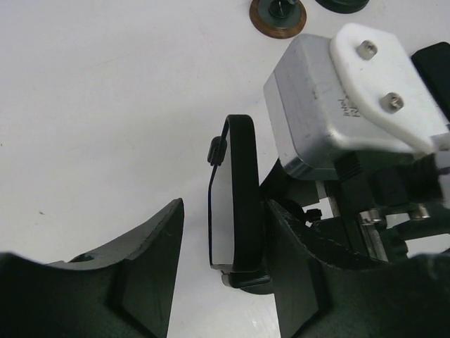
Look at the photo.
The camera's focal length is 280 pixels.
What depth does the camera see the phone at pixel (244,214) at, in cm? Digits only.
12.7
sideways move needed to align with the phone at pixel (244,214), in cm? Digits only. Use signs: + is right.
1.0
